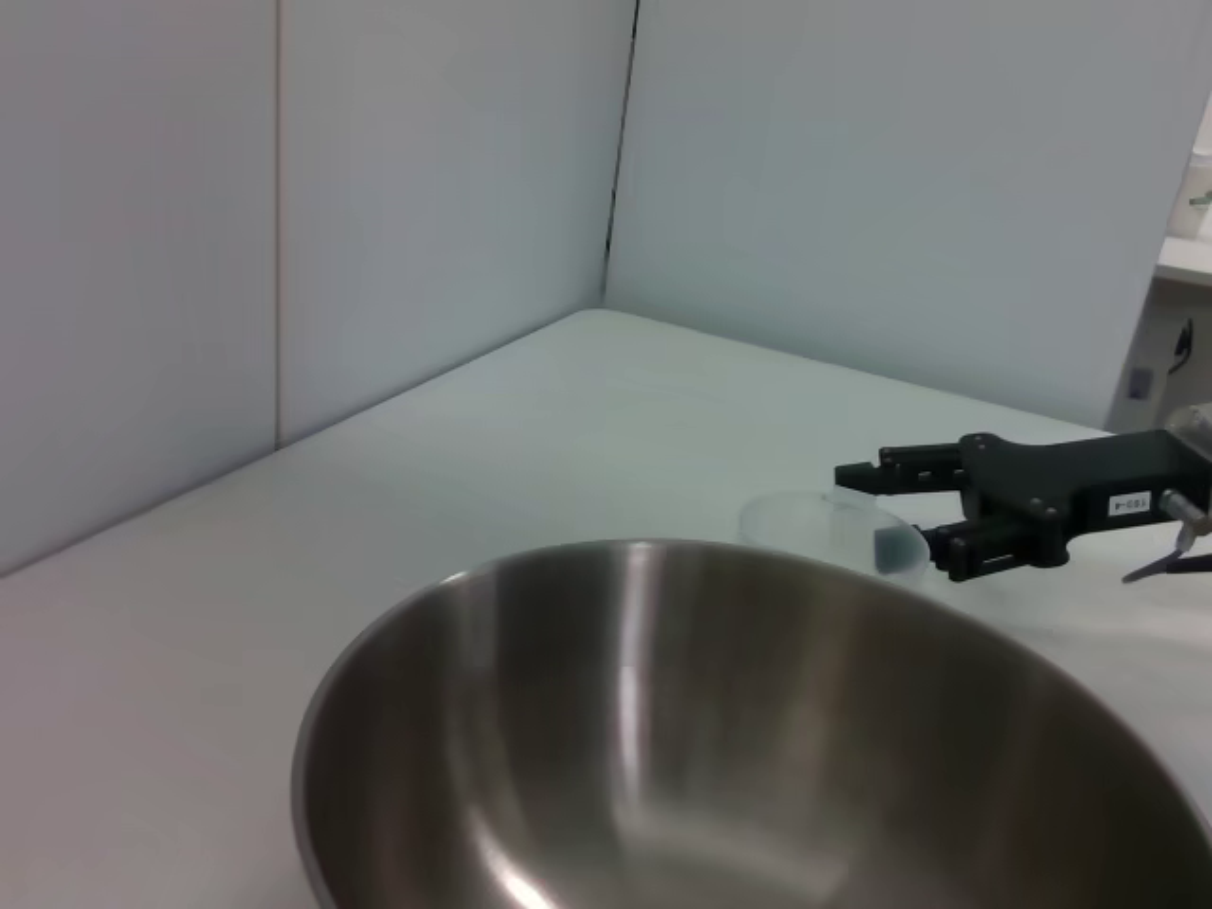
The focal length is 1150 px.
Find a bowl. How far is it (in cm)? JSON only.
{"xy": [758, 756], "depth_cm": 38.6}
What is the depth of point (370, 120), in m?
0.623
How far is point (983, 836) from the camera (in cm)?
34.5
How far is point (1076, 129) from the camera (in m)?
0.762
